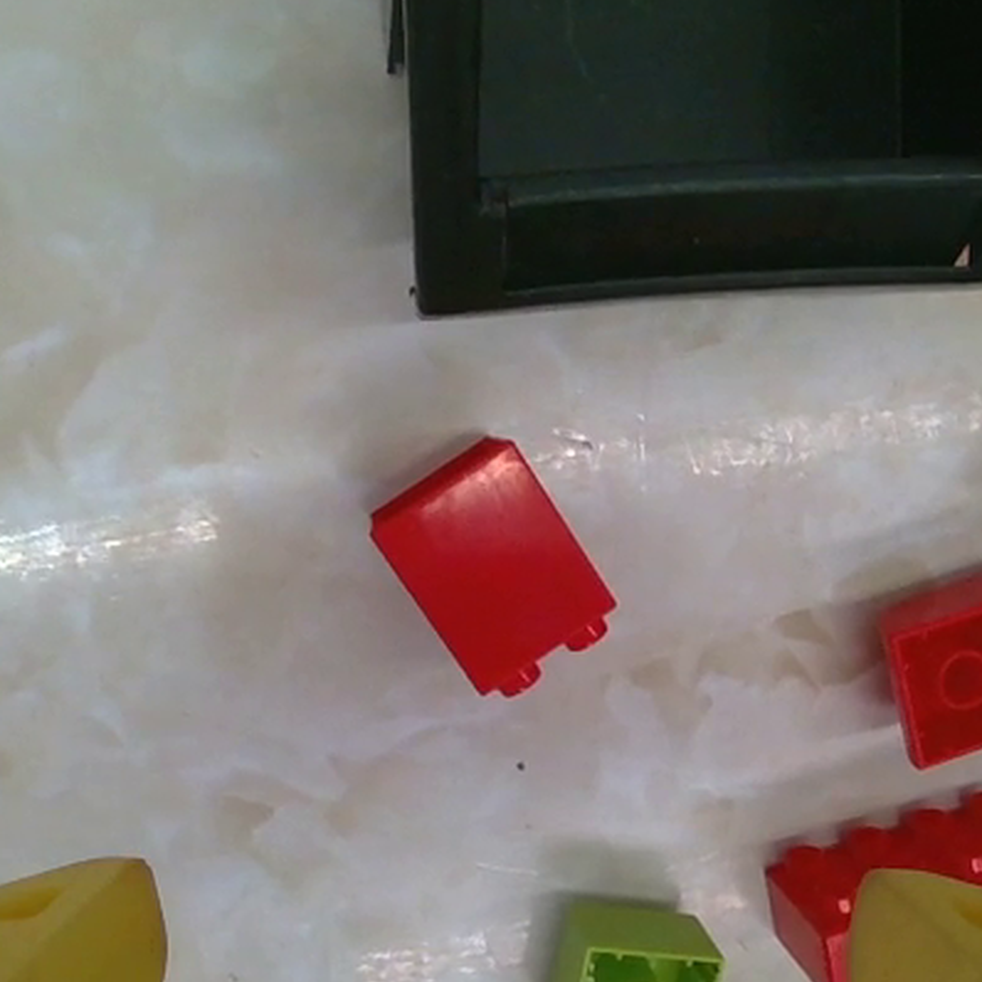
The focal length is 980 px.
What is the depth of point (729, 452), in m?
0.218
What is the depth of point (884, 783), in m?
0.236
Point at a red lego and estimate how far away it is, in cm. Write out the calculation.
Pixel: (479, 546)
Opposite edges: (431, 473), (550, 649)
Size in pixels = √((550 − 431)² + (649 − 473)²) = 212 px
Actual size ≈ 4.0 cm
Distance from the camera = focal length × actual size ÷ size in pixels = 980 × 4.0 ÷ 212 = 18.5 cm
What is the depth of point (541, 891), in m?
0.228
